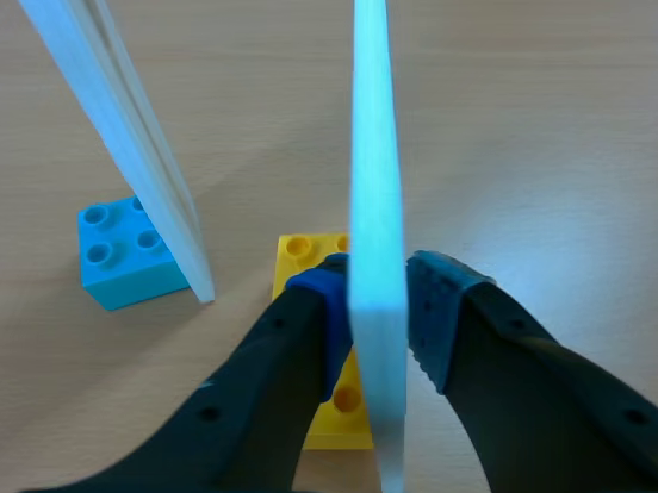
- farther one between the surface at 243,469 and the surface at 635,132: the surface at 635,132
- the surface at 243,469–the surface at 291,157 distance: 5.7 inches
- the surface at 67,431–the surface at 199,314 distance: 2.0 inches
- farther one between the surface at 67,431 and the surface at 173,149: the surface at 173,149
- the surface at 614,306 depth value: 6.4 inches
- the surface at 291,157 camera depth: 8.0 inches
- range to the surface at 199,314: 6.4 inches
